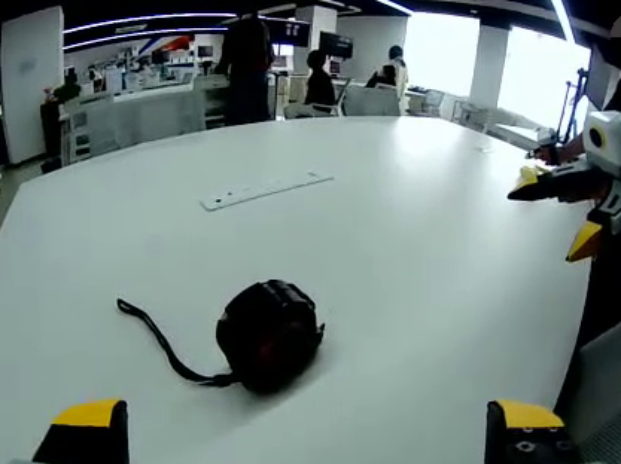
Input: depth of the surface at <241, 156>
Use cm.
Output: About 80.6 cm
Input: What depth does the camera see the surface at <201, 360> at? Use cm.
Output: About 27.3 cm
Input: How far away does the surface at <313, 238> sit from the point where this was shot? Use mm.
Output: About 476 mm
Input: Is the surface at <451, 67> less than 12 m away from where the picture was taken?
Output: Yes
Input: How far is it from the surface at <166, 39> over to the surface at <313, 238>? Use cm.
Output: About 693.7 cm
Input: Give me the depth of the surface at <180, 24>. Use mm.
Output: About 5159 mm
